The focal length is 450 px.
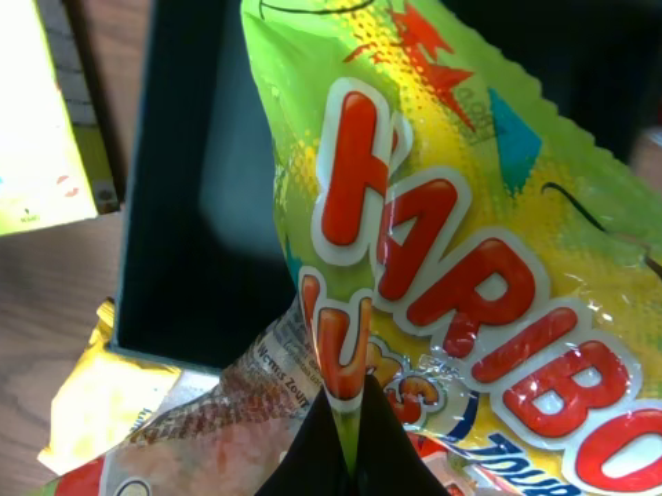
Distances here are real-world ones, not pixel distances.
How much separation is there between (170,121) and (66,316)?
15.8cm

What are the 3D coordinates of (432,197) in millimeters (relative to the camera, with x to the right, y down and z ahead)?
(25, -12, 109)

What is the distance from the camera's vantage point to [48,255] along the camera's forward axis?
27.8 centimetres

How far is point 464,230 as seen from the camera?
0.360 feet

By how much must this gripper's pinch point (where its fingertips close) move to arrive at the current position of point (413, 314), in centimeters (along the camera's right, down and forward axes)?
(1.8, -1.7, 1.8)

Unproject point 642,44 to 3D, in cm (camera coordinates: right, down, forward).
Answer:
(12.1, -7.9, 16.8)

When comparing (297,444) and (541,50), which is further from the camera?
(541,50)

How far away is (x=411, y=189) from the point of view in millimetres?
109

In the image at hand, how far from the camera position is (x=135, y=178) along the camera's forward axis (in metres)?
0.19

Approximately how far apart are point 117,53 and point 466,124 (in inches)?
8.80

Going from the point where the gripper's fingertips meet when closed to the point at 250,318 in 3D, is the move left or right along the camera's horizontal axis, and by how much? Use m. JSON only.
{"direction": "left", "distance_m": 0.049}

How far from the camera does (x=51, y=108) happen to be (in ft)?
0.74

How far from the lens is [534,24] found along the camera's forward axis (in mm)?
215

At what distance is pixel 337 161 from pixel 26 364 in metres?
0.29

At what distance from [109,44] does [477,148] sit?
0.23 m

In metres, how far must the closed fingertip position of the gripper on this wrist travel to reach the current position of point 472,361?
0.04

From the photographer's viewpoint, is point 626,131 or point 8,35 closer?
point 626,131

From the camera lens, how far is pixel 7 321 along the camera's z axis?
0.29m

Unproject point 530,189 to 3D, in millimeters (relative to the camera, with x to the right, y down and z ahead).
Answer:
(49, -14, 108)

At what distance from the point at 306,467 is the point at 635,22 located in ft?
0.66

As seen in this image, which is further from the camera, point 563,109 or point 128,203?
point 563,109

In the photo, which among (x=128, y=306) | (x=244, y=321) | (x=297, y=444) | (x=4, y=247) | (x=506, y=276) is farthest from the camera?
(x=4, y=247)

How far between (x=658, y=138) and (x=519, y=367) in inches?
7.31

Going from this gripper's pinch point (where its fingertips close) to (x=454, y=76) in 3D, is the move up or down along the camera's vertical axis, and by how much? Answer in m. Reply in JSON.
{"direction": "up", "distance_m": 0.076}

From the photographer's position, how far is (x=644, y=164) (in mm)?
234

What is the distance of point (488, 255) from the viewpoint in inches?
4.33

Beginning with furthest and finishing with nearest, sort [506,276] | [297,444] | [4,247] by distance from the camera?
[4,247] → [506,276] → [297,444]
